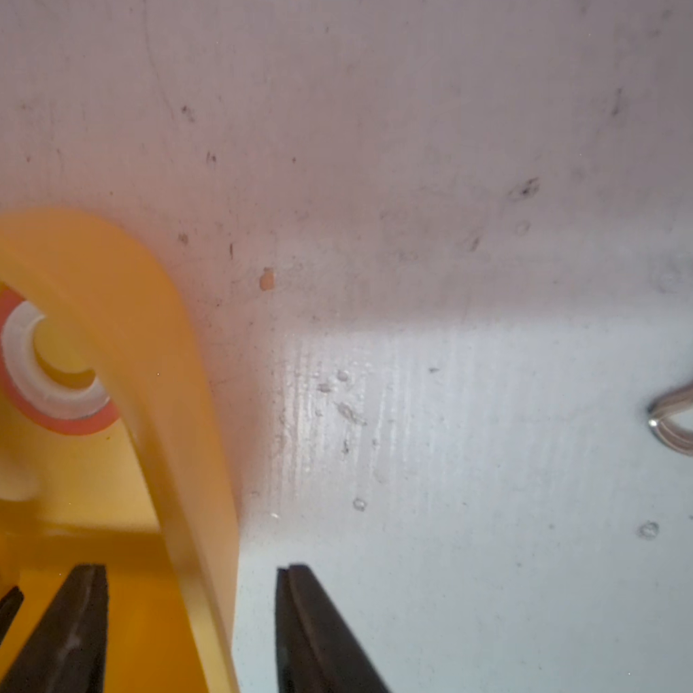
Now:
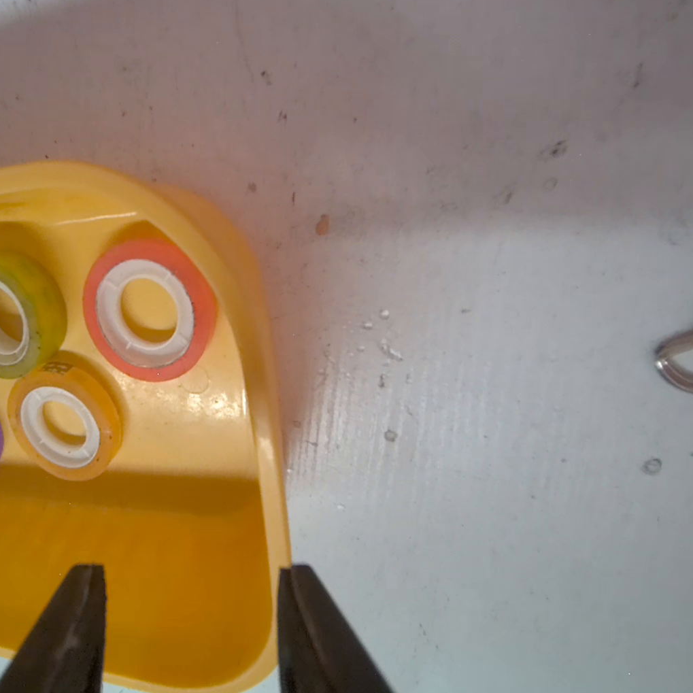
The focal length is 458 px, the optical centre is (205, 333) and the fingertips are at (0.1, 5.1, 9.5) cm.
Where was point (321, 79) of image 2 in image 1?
[252, 114]
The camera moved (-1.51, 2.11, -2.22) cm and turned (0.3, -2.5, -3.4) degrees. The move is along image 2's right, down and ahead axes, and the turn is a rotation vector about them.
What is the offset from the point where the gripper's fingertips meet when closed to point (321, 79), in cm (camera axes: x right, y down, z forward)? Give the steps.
In image 1: (252, 114)
Lens distortion: small, but non-square pixels can throw off triangulation
Depth by eye: about 13.9 cm
Right of the camera: about 3.5 cm
Down from the camera: about -7.2 cm
From the fingertips = (right, down, depth) - fingertips = (3.5, -7.2, 13.9) - (0.1, 5.1, 9.5) = (3.4, -12.3, 4.4) cm
If I closed now, would that point be between the fingertips? no
